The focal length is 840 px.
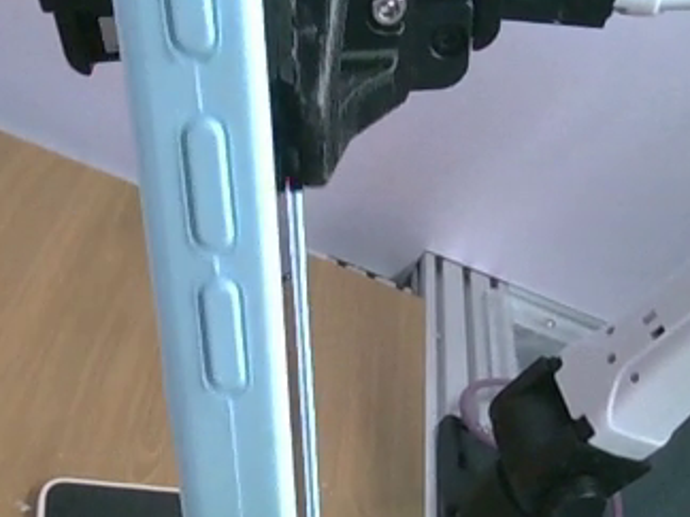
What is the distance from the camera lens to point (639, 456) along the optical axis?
1.550 ft

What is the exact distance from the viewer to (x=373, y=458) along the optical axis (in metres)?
0.597

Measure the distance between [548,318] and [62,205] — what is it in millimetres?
462

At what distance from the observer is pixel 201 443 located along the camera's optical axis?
0.080 m

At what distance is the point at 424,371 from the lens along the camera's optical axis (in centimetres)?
69.4

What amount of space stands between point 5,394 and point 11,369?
0.022 meters

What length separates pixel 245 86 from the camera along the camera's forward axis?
0.070 meters

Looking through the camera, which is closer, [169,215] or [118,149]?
[169,215]

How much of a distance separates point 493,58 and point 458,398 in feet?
0.897

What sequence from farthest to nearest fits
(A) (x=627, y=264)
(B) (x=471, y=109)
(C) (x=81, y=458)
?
1. (A) (x=627, y=264)
2. (B) (x=471, y=109)
3. (C) (x=81, y=458)

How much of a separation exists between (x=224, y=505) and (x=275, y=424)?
0.011m

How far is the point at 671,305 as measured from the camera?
0.458 m

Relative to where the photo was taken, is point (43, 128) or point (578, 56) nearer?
point (578, 56)

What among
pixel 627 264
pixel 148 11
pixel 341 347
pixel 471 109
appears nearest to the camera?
pixel 148 11

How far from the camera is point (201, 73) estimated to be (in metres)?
0.069

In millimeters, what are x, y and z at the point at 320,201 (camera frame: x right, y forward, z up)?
(-24, 786, 52)

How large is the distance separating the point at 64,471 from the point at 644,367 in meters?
0.334

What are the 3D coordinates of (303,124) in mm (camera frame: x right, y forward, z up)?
(-6, 119, 18)

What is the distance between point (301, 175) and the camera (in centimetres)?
12.2

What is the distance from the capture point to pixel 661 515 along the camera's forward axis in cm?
68.7

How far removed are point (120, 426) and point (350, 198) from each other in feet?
1.124

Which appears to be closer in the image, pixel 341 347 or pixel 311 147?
pixel 311 147

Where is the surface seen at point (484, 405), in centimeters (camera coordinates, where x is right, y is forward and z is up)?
(11.2, 68.0, -11.9)
